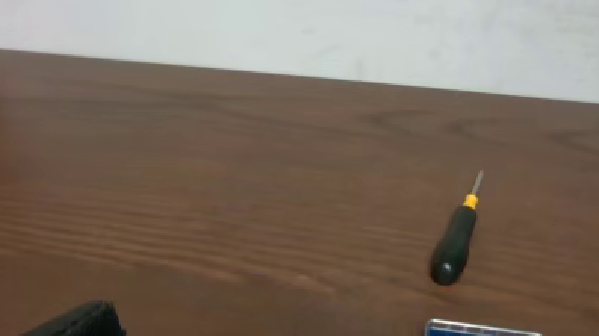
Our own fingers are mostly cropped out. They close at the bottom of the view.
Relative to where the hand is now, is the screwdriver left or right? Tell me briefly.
Looks like right.
